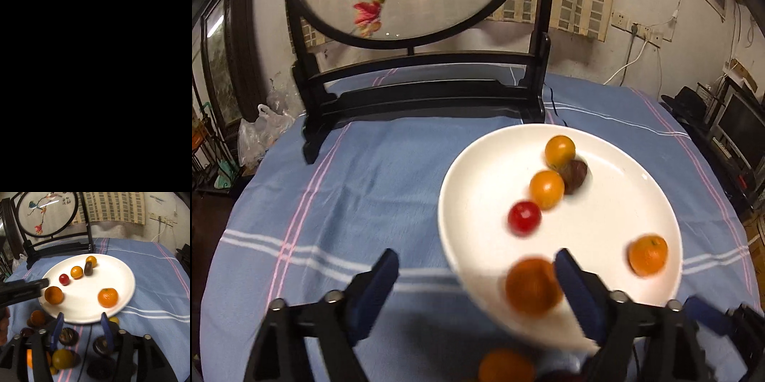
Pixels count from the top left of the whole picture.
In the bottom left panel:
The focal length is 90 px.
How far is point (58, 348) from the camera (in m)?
0.149
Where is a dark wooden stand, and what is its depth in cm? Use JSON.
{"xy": [59, 249], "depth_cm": 38.1}
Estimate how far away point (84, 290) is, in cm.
23.2
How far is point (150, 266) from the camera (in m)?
0.257
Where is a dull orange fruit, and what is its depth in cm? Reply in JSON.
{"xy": [54, 295], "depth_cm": 19.2}
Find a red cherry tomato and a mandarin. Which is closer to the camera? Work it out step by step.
Red cherry tomato: at (63, 279), depth: about 23.9 cm
Mandarin: at (108, 297), depth: about 16.7 cm
Comparison: 16.7 < 23.9
Closer: mandarin
